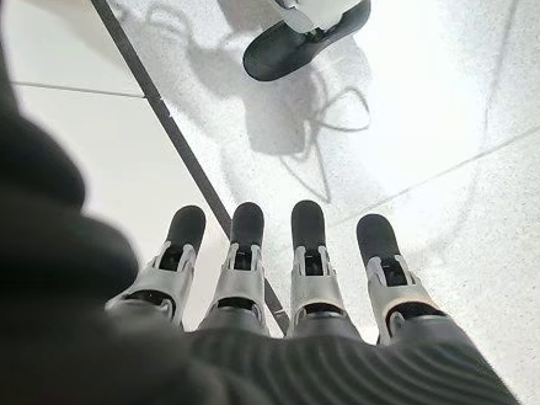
Which has the lower depth value, the point at (x=201, y=63) or the point at (x=185, y=276)?
Should be the point at (x=185, y=276).
Is the point at (x=118, y=208) or the point at (x=270, y=180) the nearer one?
the point at (x=118, y=208)
Range to the point at (x=482, y=116)?
The camera is 0.509 m from the point at (x=482, y=116).
How much distance separates the camera from the point at (x=67, y=121)?
Depth: 0.342 m.
How much is the distance from the point at (x=118, y=208) to the point at (x=270, y=180)?
~0.279 m
Depth of the point at (x=349, y=203) from the viewer?
0.565 m from the camera.
The point at (x=201, y=63) from the point at (x=482, y=116), distance?
Estimated: 0.402 m.
